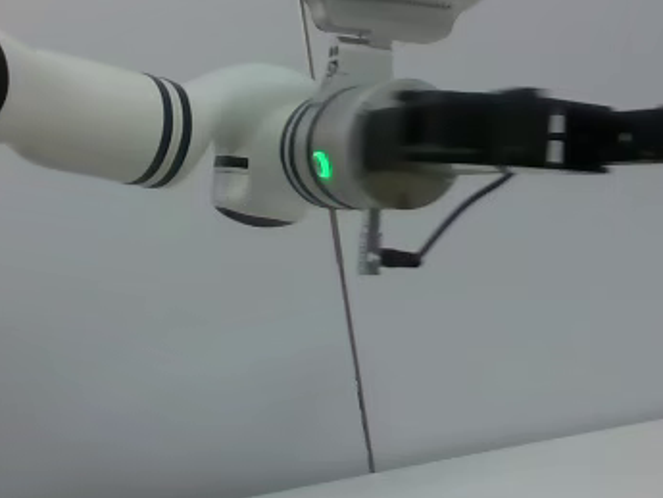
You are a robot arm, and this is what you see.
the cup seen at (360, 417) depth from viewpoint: Not in view.
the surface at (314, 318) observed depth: 898 millimeters.
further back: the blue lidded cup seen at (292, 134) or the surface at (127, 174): Can't see any blue lidded cup.
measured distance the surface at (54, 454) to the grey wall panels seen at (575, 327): 414 millimeters.
